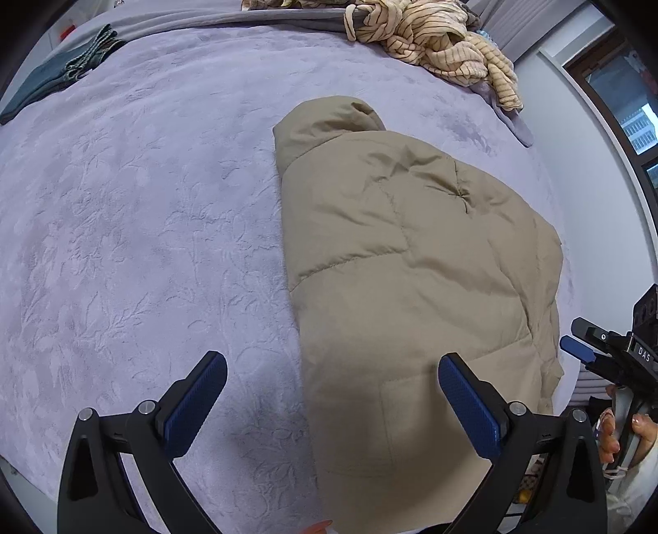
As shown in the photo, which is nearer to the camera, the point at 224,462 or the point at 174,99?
the point at 224,462

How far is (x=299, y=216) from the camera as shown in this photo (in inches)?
6.82

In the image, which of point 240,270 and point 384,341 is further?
point 240,270

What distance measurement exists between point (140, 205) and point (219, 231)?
108mm

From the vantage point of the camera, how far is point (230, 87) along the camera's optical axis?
0.282m

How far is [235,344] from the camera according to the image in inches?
8.36

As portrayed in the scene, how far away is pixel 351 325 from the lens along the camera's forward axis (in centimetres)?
13.9

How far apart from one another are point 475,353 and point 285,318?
0.164 meters

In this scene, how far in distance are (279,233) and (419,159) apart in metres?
0.151

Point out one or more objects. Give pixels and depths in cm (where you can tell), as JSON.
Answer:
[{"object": "tan puffer jacket", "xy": [411, 267], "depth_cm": 14.6}, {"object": "dark window", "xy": [633, 106]}, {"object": "lilac bedspread", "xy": [122, 226], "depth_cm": 20.4}, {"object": "collar", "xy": [330, 119], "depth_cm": 18.6}]

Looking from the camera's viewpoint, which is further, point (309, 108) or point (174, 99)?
point (174, 99)

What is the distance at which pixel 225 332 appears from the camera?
21.3 cm

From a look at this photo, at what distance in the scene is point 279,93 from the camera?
0.990 ft

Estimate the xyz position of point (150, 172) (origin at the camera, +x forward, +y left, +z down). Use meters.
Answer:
(0.225, 0.215, -0.128)

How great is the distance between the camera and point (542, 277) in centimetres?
16.6

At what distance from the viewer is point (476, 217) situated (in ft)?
0.571

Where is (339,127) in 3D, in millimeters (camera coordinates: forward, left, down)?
(190, -7, -132)

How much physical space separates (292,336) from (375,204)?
0.453 ft
